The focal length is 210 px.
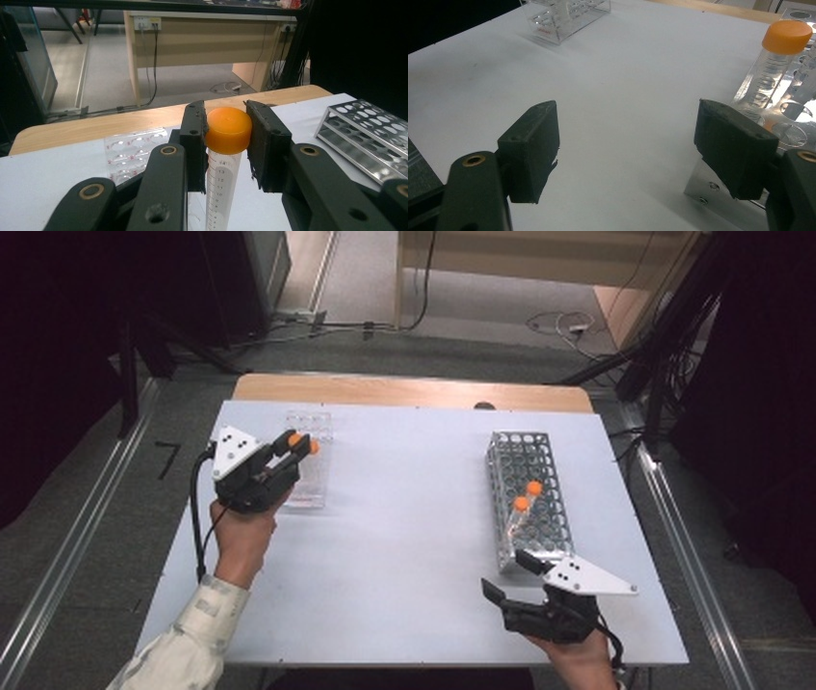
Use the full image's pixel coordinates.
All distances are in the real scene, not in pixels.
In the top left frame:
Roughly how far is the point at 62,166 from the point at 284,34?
180.6cm

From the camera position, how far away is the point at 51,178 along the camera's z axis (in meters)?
0.287

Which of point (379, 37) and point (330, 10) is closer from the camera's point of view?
point (379, 37)

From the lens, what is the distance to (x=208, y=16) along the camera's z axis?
143.1cm

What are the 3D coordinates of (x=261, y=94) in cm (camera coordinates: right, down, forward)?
(16.3, -5.9, 59.2)

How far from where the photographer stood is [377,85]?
41.21 inches

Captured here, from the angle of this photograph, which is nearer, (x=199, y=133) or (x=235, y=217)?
(x=199, y=133)

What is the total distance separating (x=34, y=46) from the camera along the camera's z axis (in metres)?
1.289

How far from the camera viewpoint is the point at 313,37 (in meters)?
1.394

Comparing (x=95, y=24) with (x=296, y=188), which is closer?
(x=296, y=188)

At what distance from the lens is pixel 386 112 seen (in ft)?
1.237

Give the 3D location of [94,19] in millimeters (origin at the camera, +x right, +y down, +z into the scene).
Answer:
(-1710, -1505, 3256)

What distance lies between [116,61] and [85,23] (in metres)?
1.565

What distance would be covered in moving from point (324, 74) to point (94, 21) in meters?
3.369

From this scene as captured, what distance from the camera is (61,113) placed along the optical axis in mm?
1462

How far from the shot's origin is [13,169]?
0.293 m

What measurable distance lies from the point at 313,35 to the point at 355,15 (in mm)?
300

